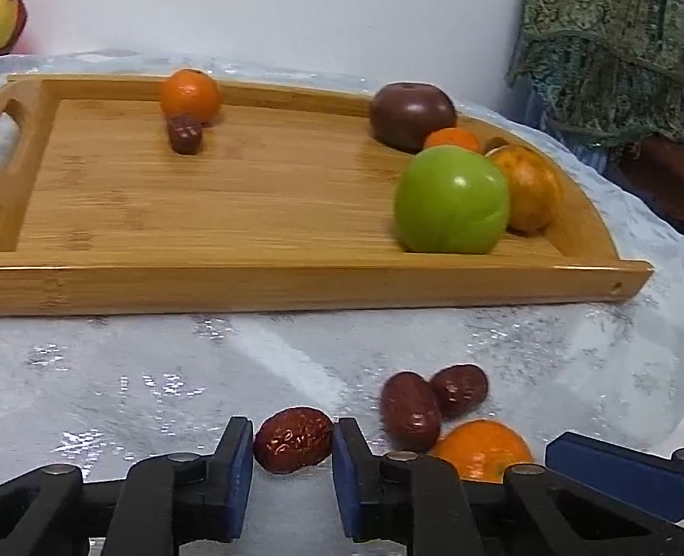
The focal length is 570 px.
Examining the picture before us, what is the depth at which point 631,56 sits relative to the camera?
777mm

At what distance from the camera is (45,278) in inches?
7.41

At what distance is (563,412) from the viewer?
23.7 cm

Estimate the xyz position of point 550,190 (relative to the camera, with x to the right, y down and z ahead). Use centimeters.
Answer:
(12.3, -5.1, 31.9)

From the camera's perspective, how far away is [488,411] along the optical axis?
227 millimetres

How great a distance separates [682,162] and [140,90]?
2.381 ft

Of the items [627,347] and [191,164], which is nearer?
[627,347]

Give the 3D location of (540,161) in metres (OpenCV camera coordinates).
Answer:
(0.119, -0.069, 0.323)

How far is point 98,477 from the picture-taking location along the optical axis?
15.7 centimetres

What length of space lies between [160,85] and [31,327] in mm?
262

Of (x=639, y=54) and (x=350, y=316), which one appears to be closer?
(x=350, y=316)

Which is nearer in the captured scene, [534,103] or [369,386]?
[369,386]

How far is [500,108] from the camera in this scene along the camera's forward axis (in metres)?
0.912

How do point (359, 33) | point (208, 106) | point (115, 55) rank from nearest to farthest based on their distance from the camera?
point (208, 106)
point (115, 55)
point (359, 33)

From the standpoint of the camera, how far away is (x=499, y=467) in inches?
6.90

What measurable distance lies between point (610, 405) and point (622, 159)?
0.679 metres

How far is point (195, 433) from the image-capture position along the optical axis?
181 millimetres

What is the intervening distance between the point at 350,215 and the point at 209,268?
0.117 meters

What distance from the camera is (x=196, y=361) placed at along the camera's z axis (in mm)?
208

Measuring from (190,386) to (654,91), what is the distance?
2.968 ft

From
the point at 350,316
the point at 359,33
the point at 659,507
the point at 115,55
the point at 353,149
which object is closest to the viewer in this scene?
the point at 659,507

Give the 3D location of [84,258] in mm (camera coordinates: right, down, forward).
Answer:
(-94, -7, 194)

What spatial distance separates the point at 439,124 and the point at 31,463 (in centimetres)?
34.8
